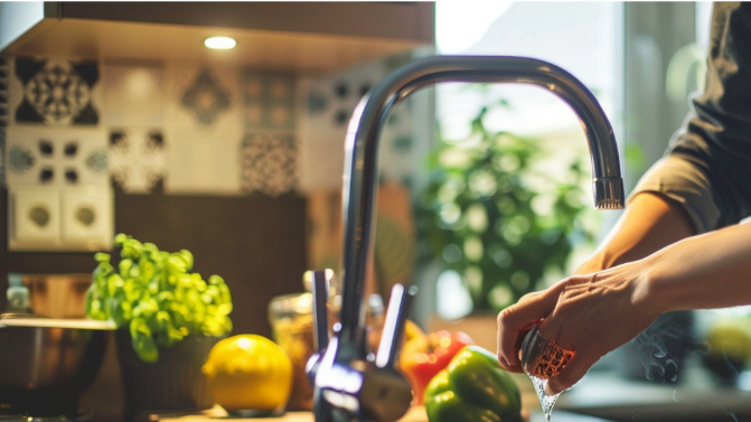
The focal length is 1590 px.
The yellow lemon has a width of 0.08 meters.
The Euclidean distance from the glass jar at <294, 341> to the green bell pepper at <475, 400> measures 0.27 meters.
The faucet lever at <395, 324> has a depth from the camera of 1.18 meters.
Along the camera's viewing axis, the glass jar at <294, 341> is 1.69 meters out.
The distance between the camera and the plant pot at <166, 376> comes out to 1.64 meters.
